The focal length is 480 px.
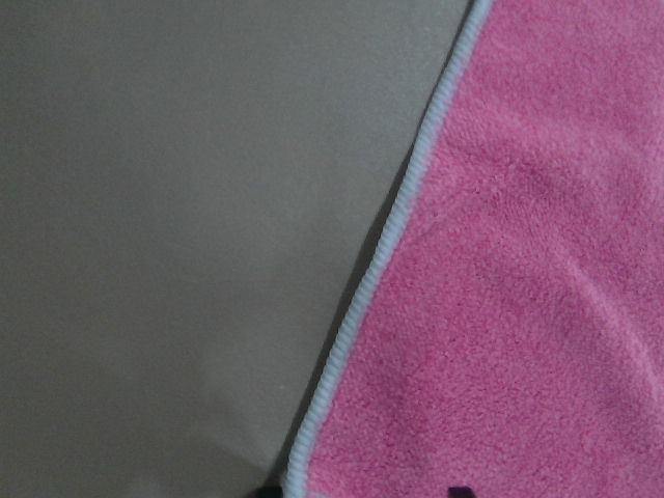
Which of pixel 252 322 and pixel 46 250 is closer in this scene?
pixel 46 250

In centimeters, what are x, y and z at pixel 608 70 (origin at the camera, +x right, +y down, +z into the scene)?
(11.4, -7.4, 19.7)

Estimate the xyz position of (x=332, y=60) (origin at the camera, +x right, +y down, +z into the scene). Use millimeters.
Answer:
(0, -62, 156)

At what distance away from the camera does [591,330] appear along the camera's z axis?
0.630ft

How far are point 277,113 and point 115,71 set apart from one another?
47 millimetres

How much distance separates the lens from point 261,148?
0.149 m

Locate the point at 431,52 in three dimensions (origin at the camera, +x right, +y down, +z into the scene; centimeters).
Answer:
(3.5, -7.0, 16.9)

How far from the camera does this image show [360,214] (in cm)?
16.1

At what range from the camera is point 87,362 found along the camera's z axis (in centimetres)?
13.3

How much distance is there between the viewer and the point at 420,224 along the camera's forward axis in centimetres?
16.6

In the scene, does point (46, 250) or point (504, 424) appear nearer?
point (46, 250)

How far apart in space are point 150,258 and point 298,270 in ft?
0.145

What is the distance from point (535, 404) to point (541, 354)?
0.063 ft

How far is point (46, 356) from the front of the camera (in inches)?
5.10

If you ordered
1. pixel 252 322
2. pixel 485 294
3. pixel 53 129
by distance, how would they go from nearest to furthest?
pixel 53 129 → pixel 252 322 → pixel 485 294

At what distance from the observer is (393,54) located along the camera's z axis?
16.4cm

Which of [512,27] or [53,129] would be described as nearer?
[53,129]

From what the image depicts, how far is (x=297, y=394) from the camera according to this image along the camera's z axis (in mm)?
155

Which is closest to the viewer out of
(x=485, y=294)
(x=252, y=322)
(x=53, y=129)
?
(x=53, y=129)

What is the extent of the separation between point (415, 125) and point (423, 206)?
0.029 meters

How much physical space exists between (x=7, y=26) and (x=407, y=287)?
0.138 meters

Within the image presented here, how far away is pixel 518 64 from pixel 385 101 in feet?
0.188

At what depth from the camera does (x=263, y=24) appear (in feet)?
0.485
